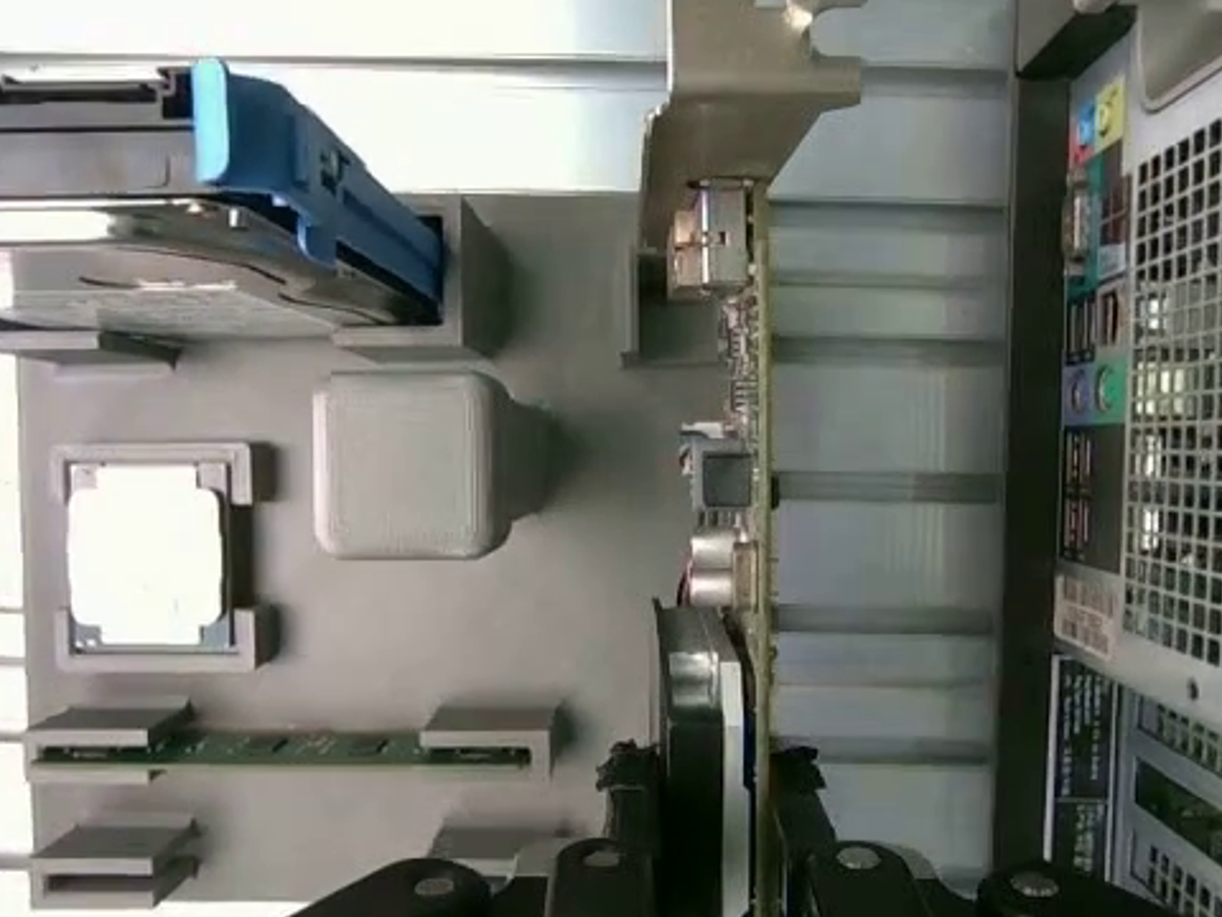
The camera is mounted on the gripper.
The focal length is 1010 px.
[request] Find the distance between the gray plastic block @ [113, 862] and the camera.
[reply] 278 millimeters
